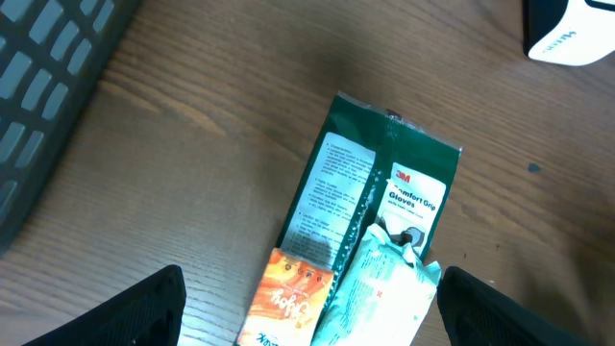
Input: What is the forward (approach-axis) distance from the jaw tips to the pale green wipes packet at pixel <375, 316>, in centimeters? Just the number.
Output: 10
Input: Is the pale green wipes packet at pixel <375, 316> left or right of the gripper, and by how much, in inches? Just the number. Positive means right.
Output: 2
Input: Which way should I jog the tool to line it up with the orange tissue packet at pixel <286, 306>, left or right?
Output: left
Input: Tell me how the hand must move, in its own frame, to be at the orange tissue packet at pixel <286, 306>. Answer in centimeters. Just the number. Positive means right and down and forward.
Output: -2, 12, 9
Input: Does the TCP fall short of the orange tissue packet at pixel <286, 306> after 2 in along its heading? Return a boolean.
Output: true
